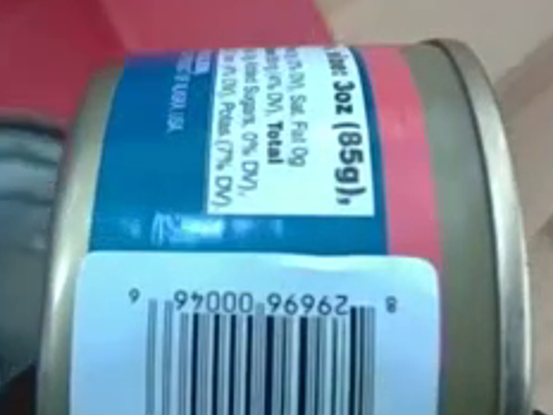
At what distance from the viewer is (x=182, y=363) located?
2.72 inches

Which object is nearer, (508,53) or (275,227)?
(275,227)

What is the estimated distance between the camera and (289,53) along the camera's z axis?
92 millimetres

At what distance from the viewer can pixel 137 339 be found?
0.227 ft

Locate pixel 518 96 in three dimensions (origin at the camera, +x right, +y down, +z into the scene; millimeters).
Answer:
(73, -34, 250)

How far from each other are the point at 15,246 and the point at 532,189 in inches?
6.47

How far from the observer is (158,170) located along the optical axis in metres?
0.08

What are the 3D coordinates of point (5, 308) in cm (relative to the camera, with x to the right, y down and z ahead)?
(-5.3, 2.0, 14.4)

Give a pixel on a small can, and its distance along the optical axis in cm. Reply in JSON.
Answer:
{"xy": [270, 361], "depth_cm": 6.9}

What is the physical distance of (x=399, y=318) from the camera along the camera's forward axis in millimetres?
71

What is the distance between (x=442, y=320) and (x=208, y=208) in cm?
2.3

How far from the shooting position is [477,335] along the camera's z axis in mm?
71

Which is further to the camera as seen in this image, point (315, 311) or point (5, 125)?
point (5, 125)

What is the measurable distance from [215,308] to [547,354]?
0.645 ft

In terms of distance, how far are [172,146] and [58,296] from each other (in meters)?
0.02

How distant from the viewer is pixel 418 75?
0.09m

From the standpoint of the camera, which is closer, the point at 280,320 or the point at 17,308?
the point at 280,320

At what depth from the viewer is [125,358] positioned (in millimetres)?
69
